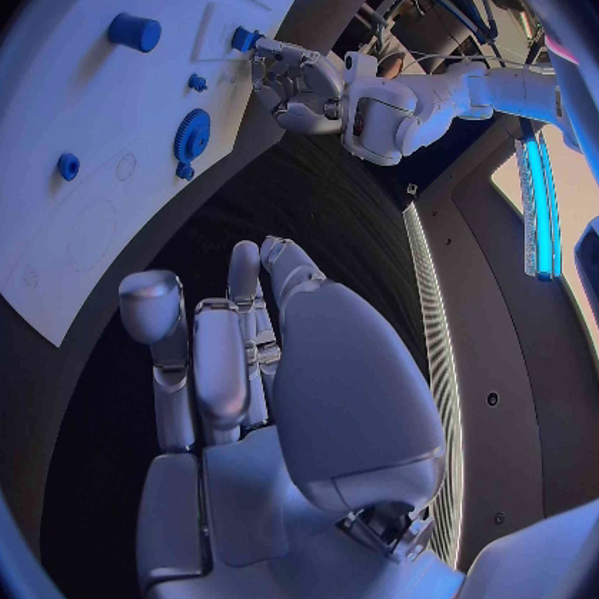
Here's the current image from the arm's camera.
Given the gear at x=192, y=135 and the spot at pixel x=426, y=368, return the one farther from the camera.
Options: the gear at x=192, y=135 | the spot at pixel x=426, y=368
the spot at pixel x=426, y=368
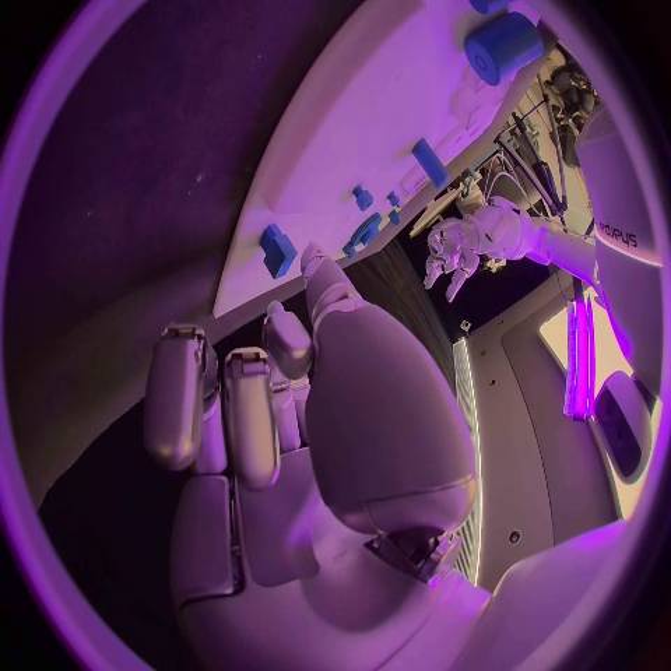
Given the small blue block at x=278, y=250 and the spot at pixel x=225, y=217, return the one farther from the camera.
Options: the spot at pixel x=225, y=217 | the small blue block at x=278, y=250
the small blue block at x=278, y=250
